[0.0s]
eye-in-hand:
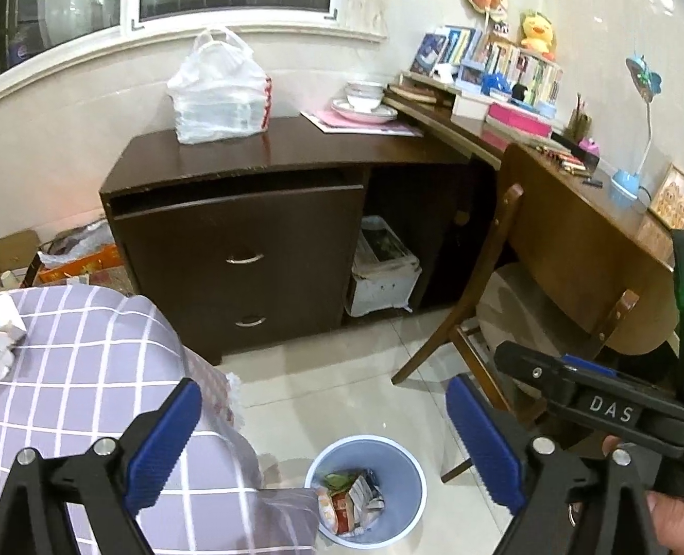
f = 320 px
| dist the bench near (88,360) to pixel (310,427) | 30.3 inches. |
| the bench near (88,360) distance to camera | 7.0 inches. |
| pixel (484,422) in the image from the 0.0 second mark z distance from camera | 3.1 inches. |
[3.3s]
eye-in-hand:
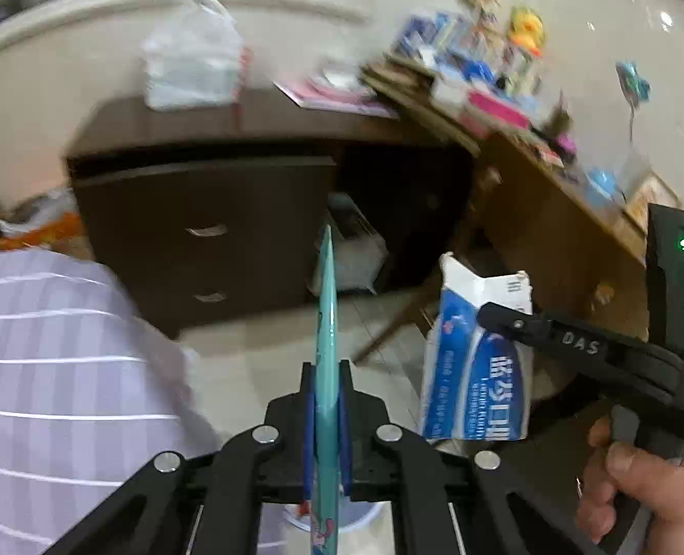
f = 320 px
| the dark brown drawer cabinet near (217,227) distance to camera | 26.2 inches. |
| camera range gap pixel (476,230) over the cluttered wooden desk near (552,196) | 7.5 inches. |
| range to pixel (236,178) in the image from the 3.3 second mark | 23.2 inches. |
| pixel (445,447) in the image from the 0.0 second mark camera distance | 32.8 inches. |
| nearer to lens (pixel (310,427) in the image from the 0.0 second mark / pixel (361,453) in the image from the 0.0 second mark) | Pixel (361,453) in the image from the 0.0 second mark. |
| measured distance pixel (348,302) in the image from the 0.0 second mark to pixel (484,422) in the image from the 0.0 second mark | 38.9 inches. |
